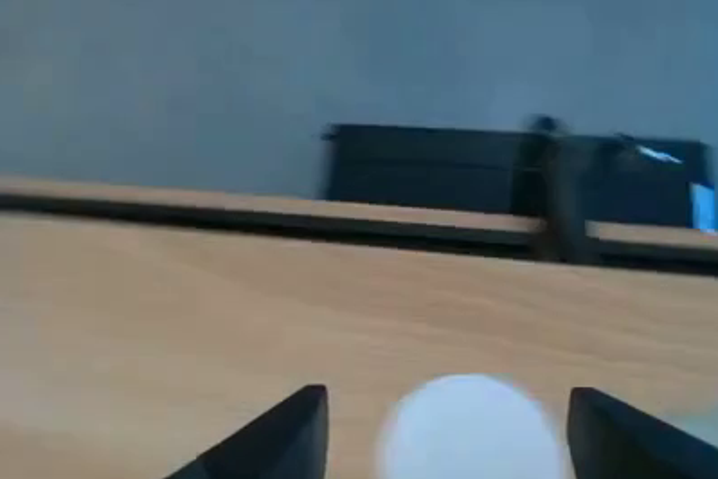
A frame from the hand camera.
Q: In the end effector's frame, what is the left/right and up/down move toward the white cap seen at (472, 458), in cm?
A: right: 1 / down: 2
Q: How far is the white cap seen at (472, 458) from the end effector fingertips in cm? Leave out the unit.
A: 3
